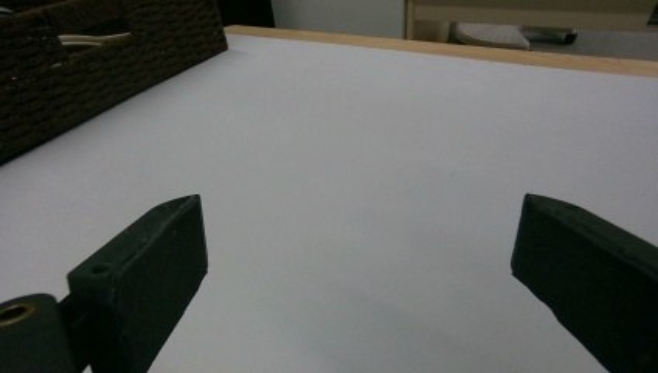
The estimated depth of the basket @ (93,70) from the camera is 40.2 cm.
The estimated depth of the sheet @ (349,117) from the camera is 34.8 cm.
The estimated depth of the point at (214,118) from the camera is 38.0 cm.
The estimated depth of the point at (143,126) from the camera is 38.8 cm.
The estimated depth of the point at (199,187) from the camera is 29.2 cm.
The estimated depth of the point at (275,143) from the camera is 32.7 cm.
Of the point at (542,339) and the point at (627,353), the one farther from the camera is the point at (542,339).
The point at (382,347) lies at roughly 17.3 cm from the camera.
